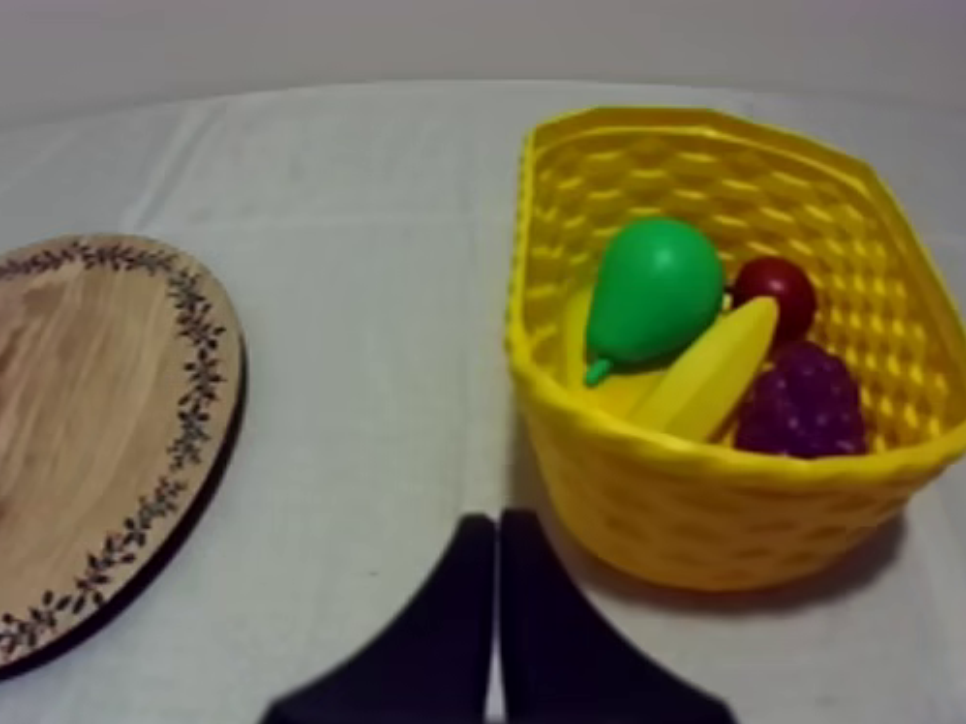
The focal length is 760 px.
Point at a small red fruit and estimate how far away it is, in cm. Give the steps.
Location: (777, 293)
Opposite edges: (747, 263), (808, 330)
Apparent size = √((808 − 747)² + (330 − 263)²) = 91 px
True size ≈ 4.6 cm
Distance = focal length × true size / apparent size = 760 × 4.6 / 91 = 38.4 cm
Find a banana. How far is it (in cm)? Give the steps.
Location: (707, 368)
Opposite edges: (689, 347), (740, 397)
Apparent size = √((740 − 689)² + (397 − 347)²) = 71 px
True size ≈ 3.3 cm
Distance = focal length × true size / apparent size = 760 × 3.3 / 71 = 35.3 cm
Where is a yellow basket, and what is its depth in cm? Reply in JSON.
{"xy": [736, 465], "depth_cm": 20.3}
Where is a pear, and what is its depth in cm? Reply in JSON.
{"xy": [653, 287], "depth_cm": 34.3}
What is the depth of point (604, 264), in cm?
36.1
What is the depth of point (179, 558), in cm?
28.9
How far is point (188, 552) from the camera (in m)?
0.292
